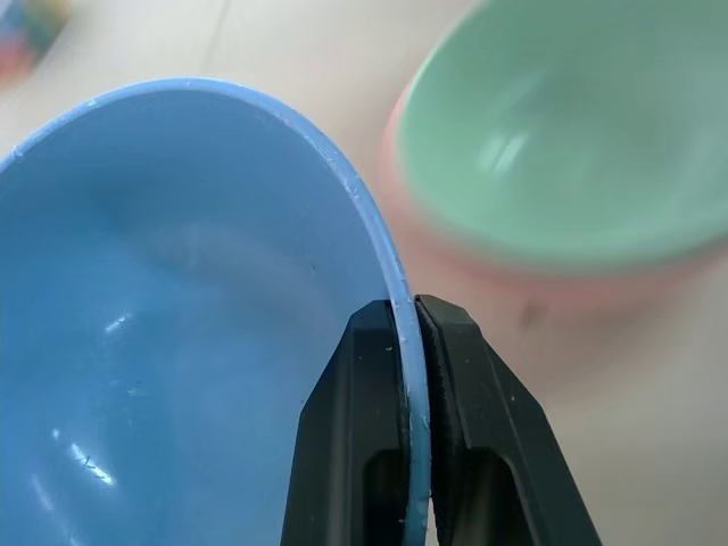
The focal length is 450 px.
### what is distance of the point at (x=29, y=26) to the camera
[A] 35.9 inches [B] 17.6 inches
[B] 17.6 inches

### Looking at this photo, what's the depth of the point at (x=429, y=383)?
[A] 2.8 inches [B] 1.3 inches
[A] 2.8 inches

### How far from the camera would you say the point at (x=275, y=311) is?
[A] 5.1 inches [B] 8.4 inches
[A] 5.1 inches

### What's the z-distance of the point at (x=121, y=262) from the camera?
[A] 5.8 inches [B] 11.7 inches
[A] 5.8 inches

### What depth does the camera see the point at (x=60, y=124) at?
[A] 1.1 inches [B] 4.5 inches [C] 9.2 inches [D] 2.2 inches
[B] 4.5 inches

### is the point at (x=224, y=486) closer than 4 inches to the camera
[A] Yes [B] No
[B] No

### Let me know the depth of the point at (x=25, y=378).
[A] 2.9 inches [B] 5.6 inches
[B] 5.6 inches

